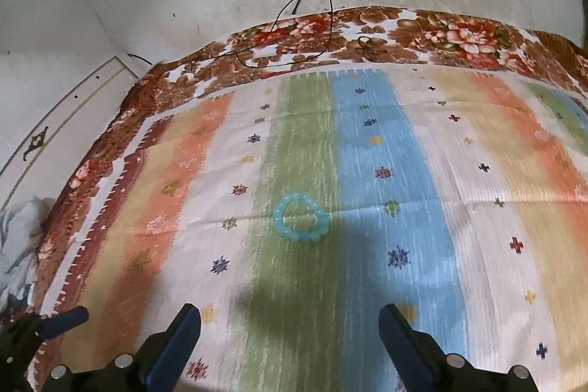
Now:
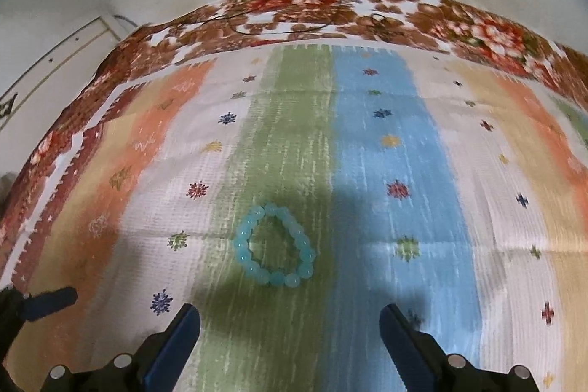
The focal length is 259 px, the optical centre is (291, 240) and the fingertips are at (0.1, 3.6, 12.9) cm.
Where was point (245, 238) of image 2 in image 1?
[279, 214]
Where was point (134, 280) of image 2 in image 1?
[196, 255]
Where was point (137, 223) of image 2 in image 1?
[194, 217]
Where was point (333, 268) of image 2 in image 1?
[342, 226]
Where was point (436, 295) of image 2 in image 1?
[416, 235]
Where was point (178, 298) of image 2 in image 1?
[234, 260]
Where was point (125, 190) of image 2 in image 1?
[178, 196]
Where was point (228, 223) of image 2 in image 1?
[266, 208]
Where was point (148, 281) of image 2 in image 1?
[209, 253]
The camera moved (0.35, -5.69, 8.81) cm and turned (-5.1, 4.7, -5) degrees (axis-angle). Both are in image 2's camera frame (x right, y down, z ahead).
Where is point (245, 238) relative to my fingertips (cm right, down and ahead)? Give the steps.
Match in image 1: (279, 214)
Lens distortion: small
Corrected for the turn = (279, 214) rotated by (5.1, -4.7, 5) degrees = (261, 188)
Parallax in y = 188 - 238 = -50 px
Pixels from centre = 188 - 240 = -52 px
Depth = (focal length * move down - pixels from centre * move ahead) / parallax = (259 * (-5.69) - (-52) * 8.81) / (-50) = (-1473.71 - (-458.12)) / (-50) = -1015.59 / (-50) = 20.3 cm
Right of the camera = (x - centre x) * depth / focal length = (245 - 291) * 20.3 / 259 = -3.6 cm
Down from the camera = (y - centre y) * depth / focal length = (238 - 240) * 20.3 / 259 = -0.2 cm
From the fingertips = (right, down, depth) - fingertips = (-3.6, -0.2, 20.3) - (0.1, 3.6, 12.9) = (-3.7, -3.8, 7.4) cm
Between the fingers? no
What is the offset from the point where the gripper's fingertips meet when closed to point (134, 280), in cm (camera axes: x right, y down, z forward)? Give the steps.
Match in image 1: (196, 255)
Lens distortion: too large to triangulate
Depth ≈ 20.4 cm
Right of the camera ≈ -14.3 cm
Down from the camera ≈ 3.7 cm
From the fingertips = (right, down, depth) - fingertips = (-14.3, 3.7, 20.4) - (0.1, 3.6, 12.9) = (-14.4, 0.1, 7.5) cm
Between the fingers? no
